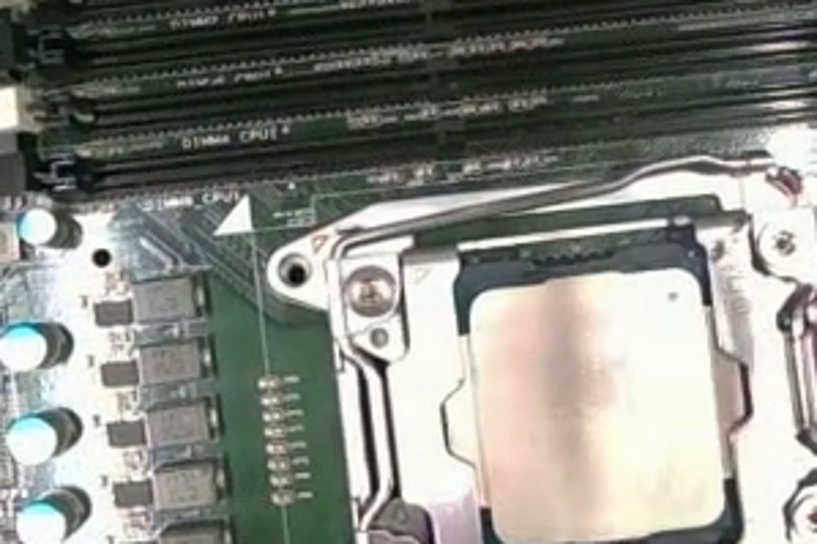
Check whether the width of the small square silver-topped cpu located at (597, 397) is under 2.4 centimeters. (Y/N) N
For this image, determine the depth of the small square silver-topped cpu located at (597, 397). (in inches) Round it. 7
